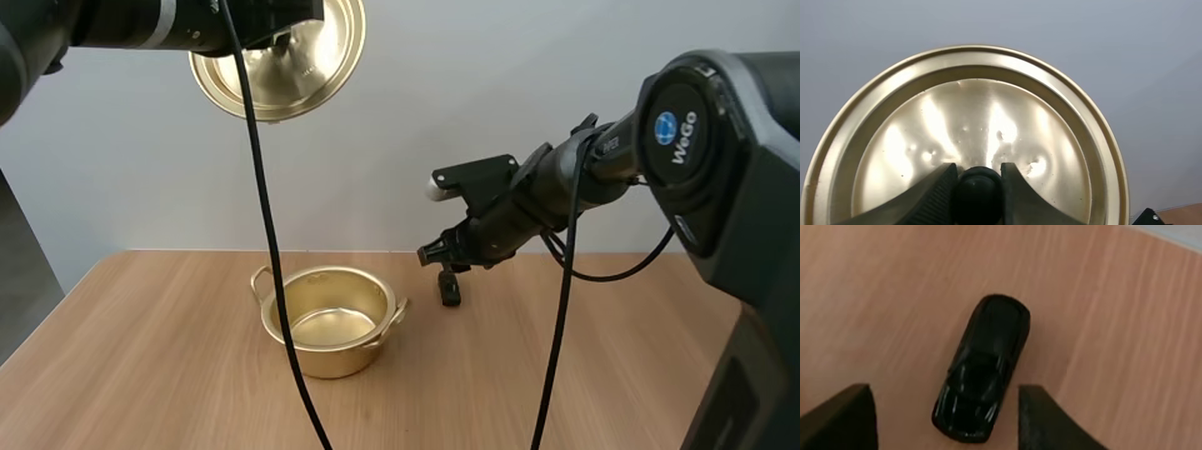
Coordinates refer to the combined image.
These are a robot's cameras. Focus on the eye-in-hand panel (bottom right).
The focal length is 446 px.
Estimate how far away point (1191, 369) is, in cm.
21.5
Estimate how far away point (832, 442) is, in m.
0.091
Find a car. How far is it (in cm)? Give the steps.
Pixel: (984, 360)
Edges: (955, 439), (1010, 297)
Apparent size = √((1010 − 955)² + (439 − 297)²) = 152 px
Physical size ≈ 6.7 cm
Distance from the camera = focal length × physical size / apparent size = 446 × 6.7 / 152 = 19.7 cm
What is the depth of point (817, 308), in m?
0.223
